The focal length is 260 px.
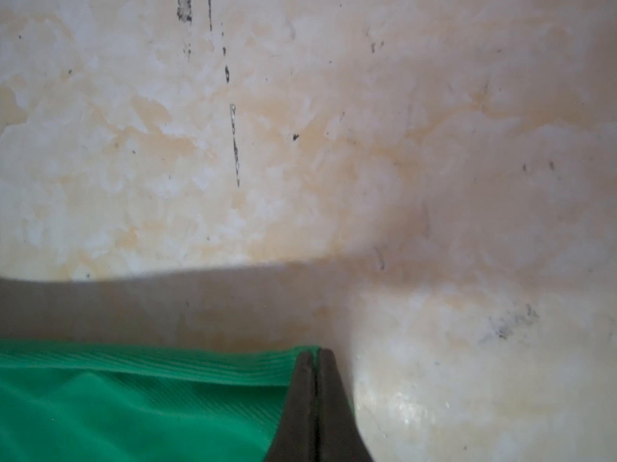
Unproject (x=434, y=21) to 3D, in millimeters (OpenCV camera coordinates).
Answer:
(60, -93, 120)

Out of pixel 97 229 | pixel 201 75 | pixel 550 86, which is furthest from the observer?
pixel 97 229

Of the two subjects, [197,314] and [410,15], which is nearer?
[410,15]

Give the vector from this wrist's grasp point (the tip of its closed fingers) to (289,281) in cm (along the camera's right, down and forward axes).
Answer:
(-1.1, -2.3, 4.8)

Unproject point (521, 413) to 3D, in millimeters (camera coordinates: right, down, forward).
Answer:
(103, 83, 125)

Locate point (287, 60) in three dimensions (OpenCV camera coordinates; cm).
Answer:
(-1.1, -8.4, 13.5)

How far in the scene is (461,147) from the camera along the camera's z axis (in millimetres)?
121

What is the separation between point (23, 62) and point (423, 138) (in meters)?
0.25

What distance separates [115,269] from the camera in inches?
6.53

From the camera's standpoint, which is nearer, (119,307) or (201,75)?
(201,75)

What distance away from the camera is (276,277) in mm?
145

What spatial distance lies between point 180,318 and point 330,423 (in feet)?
0.41

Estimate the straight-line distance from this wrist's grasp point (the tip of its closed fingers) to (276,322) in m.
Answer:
0.06

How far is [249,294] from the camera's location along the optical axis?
149 mm

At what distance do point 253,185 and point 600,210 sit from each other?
0.16 meters

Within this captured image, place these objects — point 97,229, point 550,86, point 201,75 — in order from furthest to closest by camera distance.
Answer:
point 97,229, point 201,75, point 550,86

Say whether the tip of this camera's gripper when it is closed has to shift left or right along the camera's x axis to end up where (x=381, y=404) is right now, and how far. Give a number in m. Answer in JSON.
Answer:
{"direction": "right", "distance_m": 0.038}

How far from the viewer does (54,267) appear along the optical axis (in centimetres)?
17.5

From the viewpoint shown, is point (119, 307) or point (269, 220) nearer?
point (269, 220)

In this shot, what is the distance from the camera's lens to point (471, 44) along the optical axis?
0.12 m

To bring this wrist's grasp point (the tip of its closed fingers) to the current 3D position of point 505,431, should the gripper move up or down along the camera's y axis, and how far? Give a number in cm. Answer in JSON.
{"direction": "down", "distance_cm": 4.4}

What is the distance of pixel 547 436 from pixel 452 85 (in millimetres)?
164

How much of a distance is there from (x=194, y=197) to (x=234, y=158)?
3.2cm

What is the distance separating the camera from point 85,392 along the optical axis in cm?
16.0

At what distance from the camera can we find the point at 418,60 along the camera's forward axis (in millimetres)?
122

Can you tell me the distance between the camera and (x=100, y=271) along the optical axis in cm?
16.8

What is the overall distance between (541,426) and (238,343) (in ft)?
0.52
